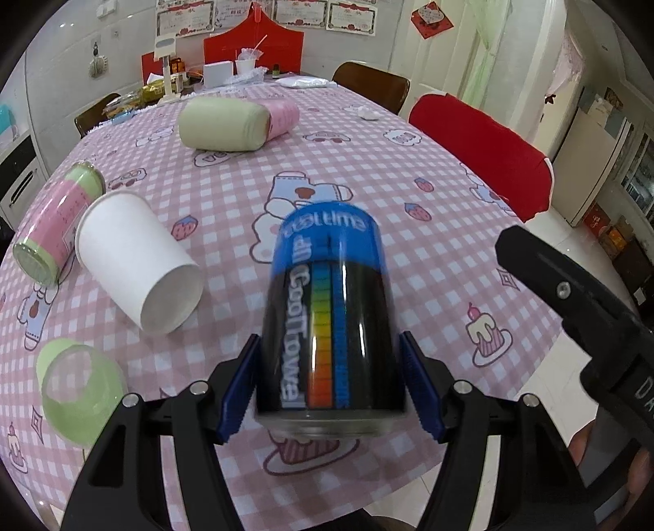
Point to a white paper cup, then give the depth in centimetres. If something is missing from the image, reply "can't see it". [137, 262], 10.5 cm
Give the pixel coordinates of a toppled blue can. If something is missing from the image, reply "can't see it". can't see it
